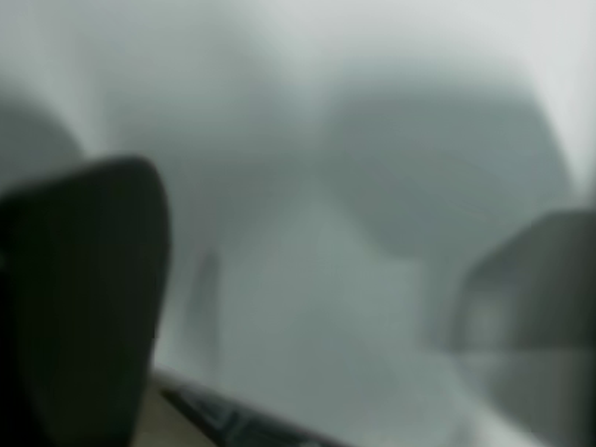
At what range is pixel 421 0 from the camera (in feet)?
0.49

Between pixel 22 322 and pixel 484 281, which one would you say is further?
pixel 484 281

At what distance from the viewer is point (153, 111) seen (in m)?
0.16

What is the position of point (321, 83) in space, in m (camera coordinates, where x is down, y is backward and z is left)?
(-0.027, -0.153, -0.005)

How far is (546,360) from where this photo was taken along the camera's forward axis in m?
0.14

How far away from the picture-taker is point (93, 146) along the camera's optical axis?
0.16 metres

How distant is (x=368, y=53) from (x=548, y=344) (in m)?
0.07

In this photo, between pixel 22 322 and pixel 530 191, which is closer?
pixel 22 322

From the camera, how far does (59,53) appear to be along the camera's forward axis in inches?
6.42

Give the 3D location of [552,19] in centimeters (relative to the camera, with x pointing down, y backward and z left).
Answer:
(-3.8, -14.4, -4.8)

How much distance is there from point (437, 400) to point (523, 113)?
5.7cm

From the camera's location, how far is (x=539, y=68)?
14.5 centimetres

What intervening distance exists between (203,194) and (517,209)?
0.06 m

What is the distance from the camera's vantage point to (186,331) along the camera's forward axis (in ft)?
0.52

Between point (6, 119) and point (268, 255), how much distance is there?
56mm

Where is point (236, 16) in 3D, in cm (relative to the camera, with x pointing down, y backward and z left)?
(-3.9, -15.6, 1.1)

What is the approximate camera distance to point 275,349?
0.16m

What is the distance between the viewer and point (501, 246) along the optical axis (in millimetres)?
147

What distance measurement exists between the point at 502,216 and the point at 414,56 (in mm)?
35
